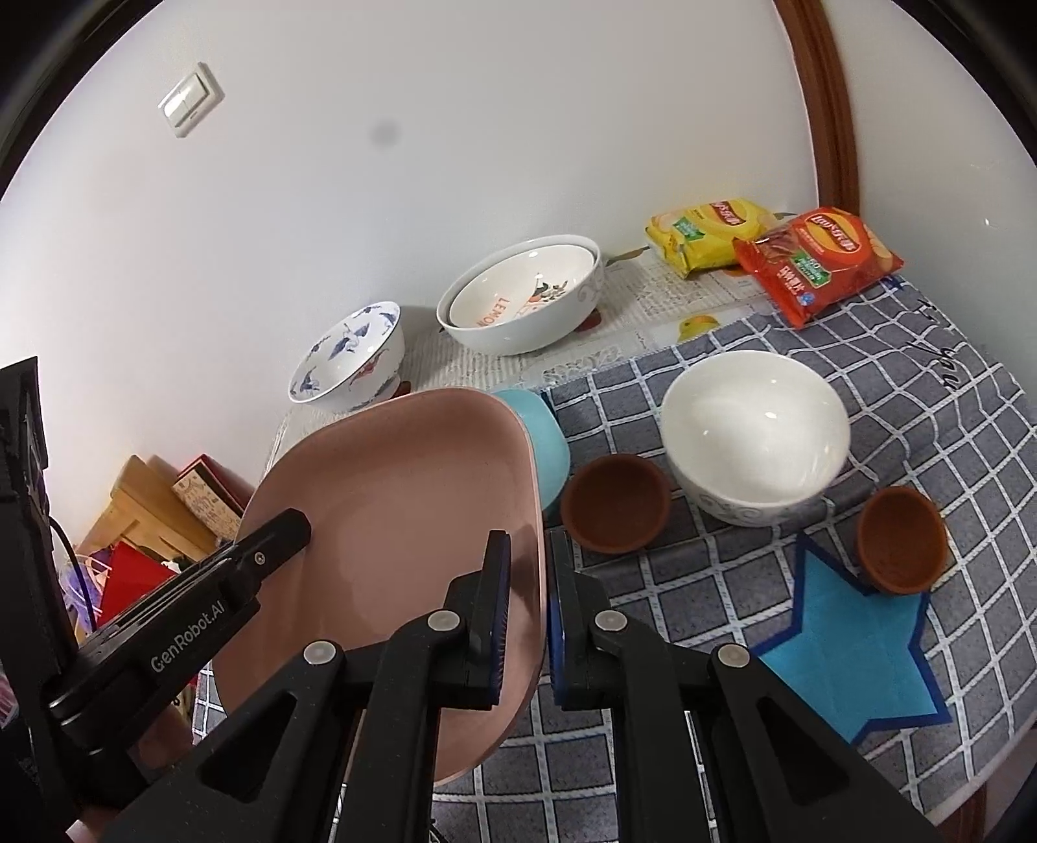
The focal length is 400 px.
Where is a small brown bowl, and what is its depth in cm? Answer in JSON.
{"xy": [617, 498], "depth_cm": 26.3}
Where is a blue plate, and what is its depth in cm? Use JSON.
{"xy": [549, 443], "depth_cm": 30.3}
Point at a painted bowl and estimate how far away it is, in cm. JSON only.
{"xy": [520, 334], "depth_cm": 37.6}
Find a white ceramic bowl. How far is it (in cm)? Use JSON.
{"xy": [754, 428], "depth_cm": 24.7}
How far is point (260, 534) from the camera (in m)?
0.14
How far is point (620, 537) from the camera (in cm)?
24.3
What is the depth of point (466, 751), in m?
0.09
